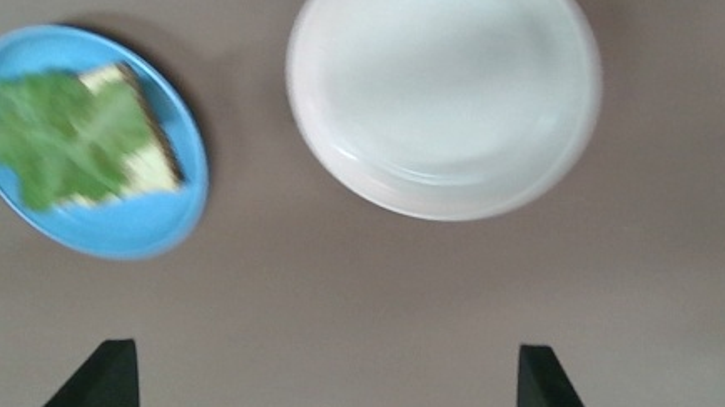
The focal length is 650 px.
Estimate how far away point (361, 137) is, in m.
0.46
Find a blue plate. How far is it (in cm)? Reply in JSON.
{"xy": [87, 227], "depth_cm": 53.0}
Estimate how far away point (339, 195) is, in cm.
49.2
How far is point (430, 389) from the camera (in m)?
0.56
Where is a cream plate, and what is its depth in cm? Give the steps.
Location: (443, 79)
Opposite edges: (286, 78), (602, 78)
Size in pixels = 602 - 286 = 316 px
Real size ≈ 20.4 cm
Distance from the camera = focal length × real size / size in pixels = 650 × 20.4 / 316 = 42.0 cm
